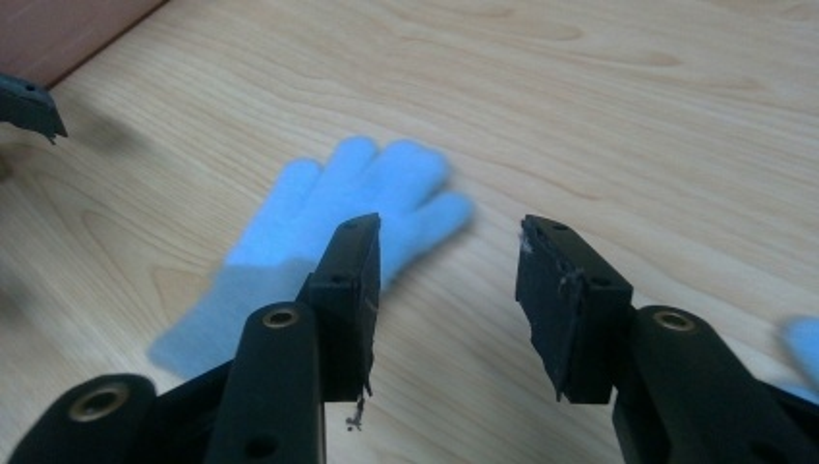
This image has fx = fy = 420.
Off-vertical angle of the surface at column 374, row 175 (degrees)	79
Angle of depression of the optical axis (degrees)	61
